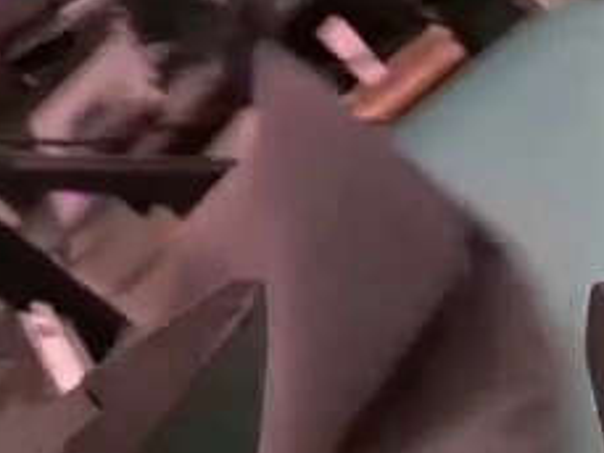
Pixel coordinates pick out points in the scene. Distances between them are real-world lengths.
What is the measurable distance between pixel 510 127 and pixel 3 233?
33.7cm

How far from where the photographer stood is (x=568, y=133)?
1.680ft

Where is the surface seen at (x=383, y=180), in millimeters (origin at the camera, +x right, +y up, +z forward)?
(36, 20, 366)

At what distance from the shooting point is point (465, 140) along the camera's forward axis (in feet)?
1.915

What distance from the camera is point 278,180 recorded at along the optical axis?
364 mm

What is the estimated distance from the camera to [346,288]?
364mm

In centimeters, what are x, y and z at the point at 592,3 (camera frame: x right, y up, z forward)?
(20.4, 15.6, 57.9)

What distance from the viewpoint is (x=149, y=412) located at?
7.1 centimetres

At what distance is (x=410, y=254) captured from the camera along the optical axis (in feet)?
1.207

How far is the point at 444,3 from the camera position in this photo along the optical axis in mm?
565

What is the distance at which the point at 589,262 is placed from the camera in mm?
433

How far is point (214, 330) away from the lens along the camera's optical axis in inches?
3.50

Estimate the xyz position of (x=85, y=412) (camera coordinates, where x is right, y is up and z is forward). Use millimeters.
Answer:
(-17, -15, 71)

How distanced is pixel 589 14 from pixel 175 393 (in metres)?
0.564
